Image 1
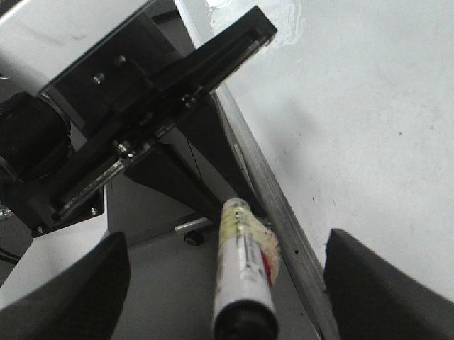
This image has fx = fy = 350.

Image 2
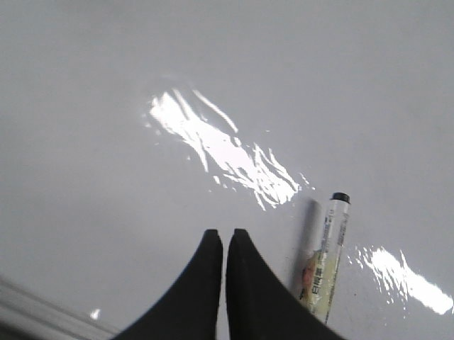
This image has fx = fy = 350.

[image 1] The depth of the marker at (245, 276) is 8.4 centimeters.
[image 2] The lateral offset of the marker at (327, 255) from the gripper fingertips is 7.9 centimeters right.
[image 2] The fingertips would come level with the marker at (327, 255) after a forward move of 12.8 centimeters.
